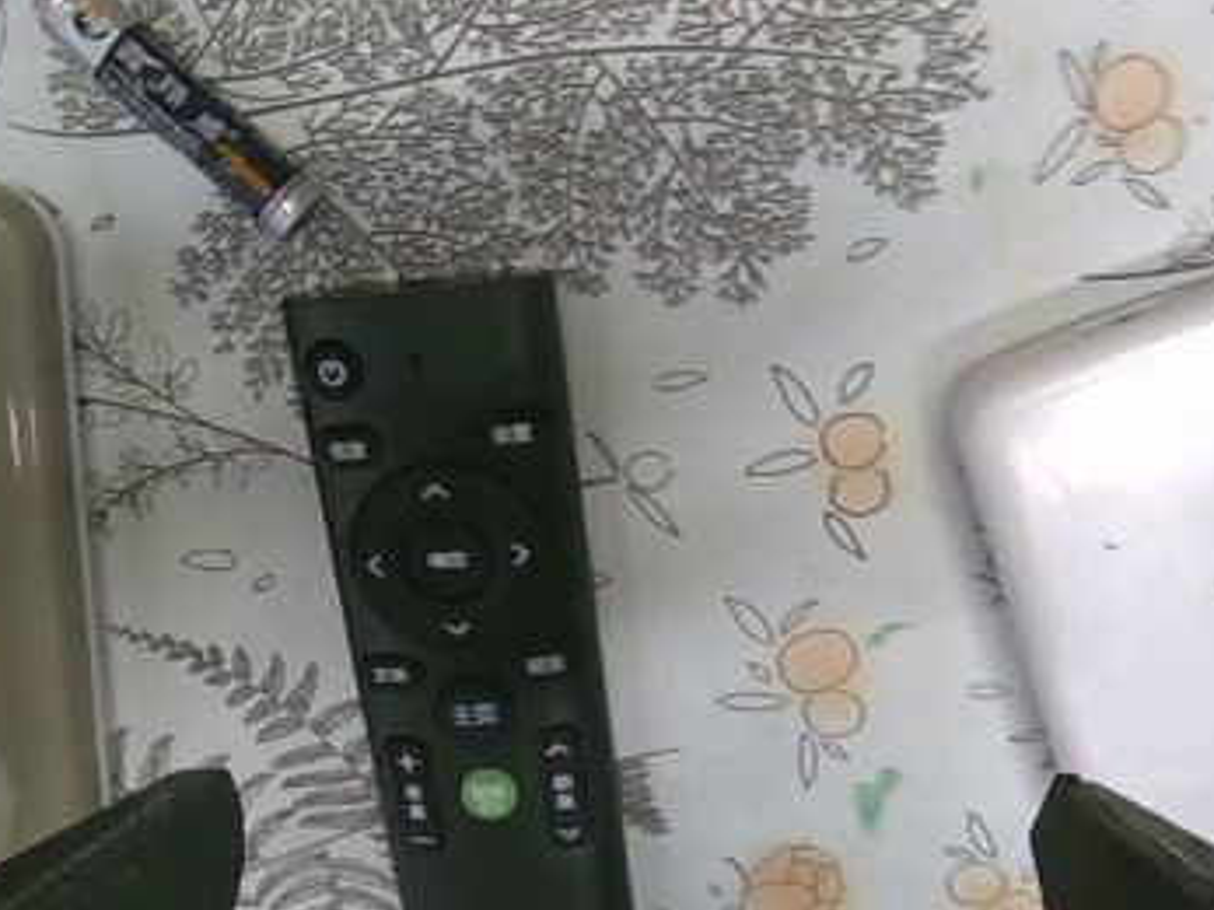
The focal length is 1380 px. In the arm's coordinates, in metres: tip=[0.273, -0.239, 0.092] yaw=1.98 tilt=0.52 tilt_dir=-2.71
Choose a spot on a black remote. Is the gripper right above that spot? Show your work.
Black remote: at (435, 390)
Spot straight below the gripper: (652, 591)
Gap right in the image ~ -0.031 m
Gap up in the image ~ 0.034 m
Image right, in the arm's axes = (cos(yaw), sin(yaw)) = (cos(1.98), sin(1.98)) = (-0.398, 0.917)
Image up, in the arm's axes = (-sin(yaw), cos(yaw)) = (-0.917, -0.398)
Move = gap right * image right + gap up * image up = -0.031 * (-0.398, 0.917) + 0.034 * (-0.917, -0.398) = (-0.019, -0.042) m
Goal = tip + move = (0.273, -0.239) + (-0.019, -0.042) = (0.254, -0.281) m
Length of the move = sqrt((-0.019)**2 + (-0.042)**2) = 0.046 m
Lined up (within 0.02 m)? 0.046 >= 0.02, so no
